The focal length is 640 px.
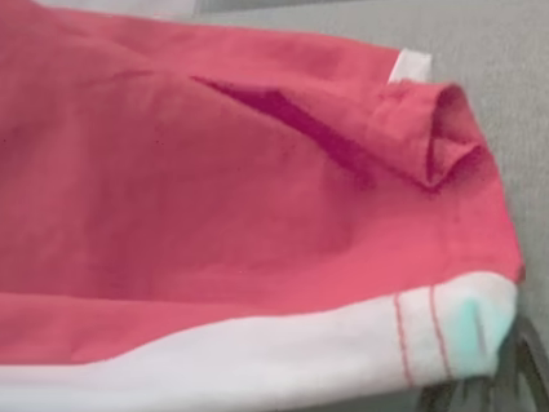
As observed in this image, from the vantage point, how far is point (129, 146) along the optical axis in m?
0.178

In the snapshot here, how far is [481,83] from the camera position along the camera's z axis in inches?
9.70

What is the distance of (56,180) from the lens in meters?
0.178

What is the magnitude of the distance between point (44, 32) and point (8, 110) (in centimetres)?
2.1

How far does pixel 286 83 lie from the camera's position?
0.637ft

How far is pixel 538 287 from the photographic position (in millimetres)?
157

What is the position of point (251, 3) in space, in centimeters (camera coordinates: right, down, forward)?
(-1.5, -17.2, 60.0)

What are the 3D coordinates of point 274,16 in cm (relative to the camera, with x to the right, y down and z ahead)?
(0.2, -10.2, 37.7)

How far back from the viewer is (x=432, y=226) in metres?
0.168

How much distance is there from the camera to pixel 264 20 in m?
0.373

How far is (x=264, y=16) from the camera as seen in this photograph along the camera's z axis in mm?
379

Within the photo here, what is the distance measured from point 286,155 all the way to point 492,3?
20.6 cm

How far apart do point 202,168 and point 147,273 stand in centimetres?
2.9

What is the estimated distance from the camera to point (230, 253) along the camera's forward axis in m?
0.175

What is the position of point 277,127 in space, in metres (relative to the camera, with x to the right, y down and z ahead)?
(0.001, -0.021, 0.183)

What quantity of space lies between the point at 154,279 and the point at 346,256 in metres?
0.047
